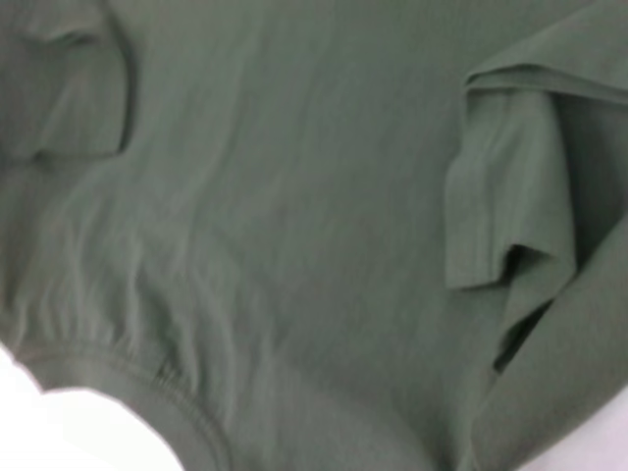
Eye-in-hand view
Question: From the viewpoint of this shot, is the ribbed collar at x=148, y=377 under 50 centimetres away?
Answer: Yes.

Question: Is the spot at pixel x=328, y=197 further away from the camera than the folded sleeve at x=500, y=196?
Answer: Yes.

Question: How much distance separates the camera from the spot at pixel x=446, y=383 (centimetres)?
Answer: 23.5 centimetres.

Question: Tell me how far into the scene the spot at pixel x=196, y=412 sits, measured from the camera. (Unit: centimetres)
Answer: 28.4 centimetres.

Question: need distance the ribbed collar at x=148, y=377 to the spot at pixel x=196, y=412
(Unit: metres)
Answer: 0.033 metres.

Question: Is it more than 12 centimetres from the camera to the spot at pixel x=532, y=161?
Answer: Yes.

